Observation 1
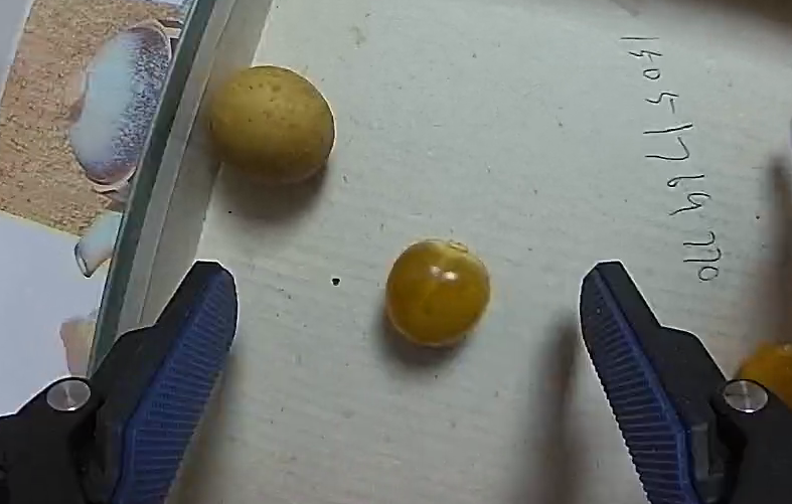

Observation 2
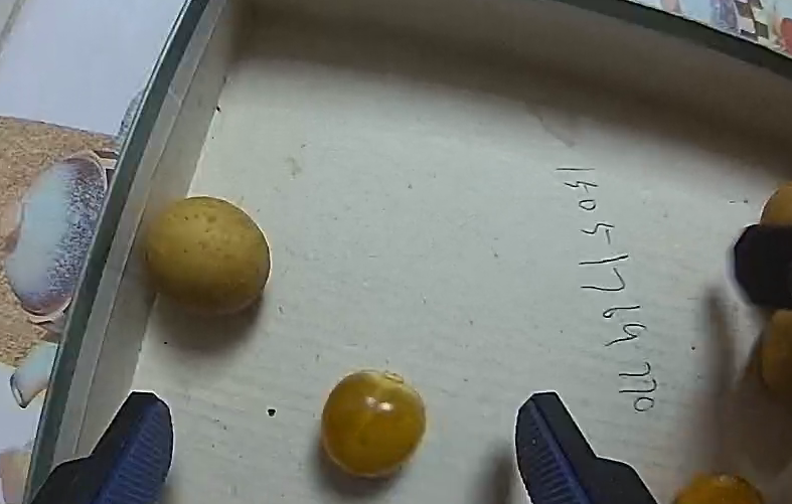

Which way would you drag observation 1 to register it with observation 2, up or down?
down
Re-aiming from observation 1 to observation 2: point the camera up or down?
up
